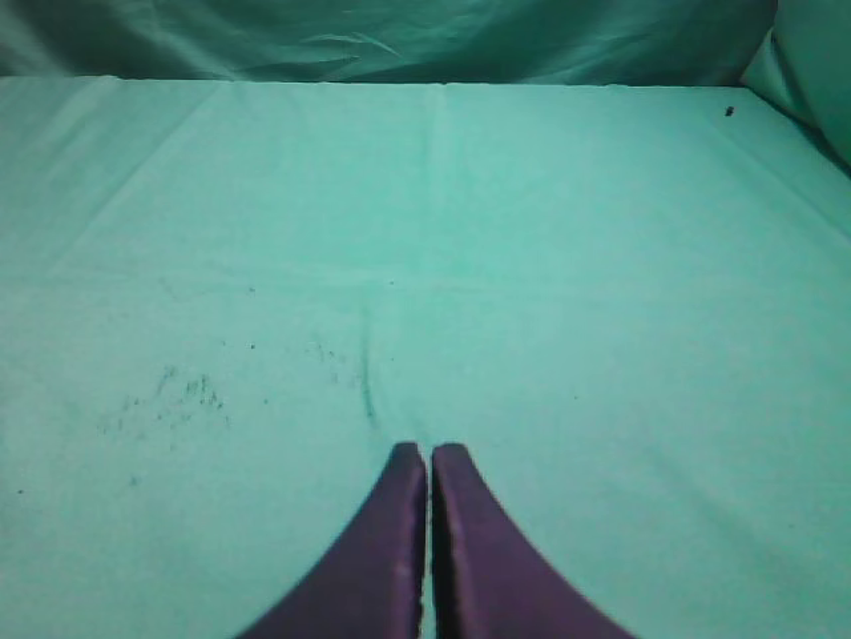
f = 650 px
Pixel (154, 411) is 0.000 m above the tabletop.
